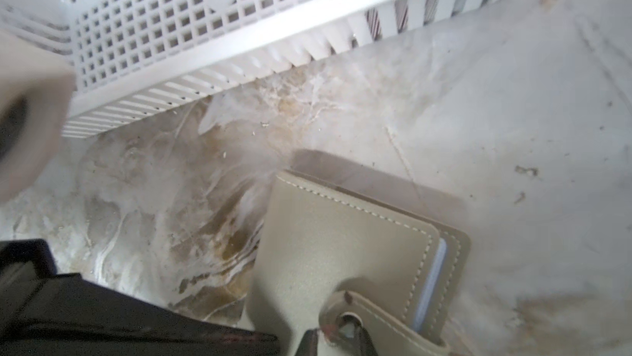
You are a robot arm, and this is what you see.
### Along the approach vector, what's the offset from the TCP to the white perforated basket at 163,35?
9.8cm

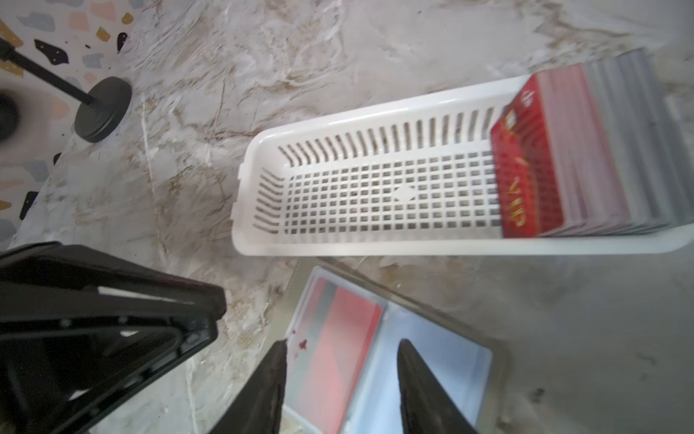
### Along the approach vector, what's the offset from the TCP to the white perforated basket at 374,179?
14.0cm

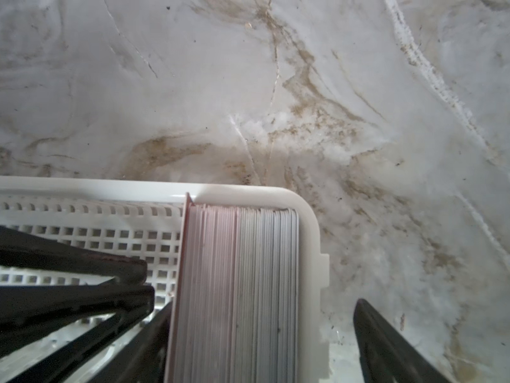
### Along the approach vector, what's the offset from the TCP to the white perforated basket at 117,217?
5.7cm

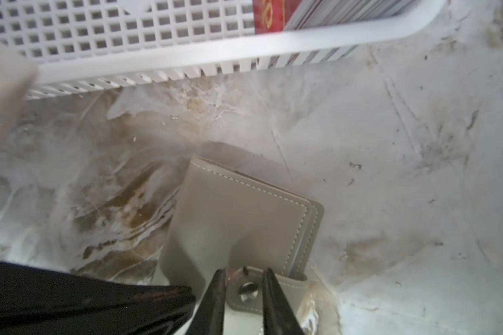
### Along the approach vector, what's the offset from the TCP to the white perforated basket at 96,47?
6.9cm

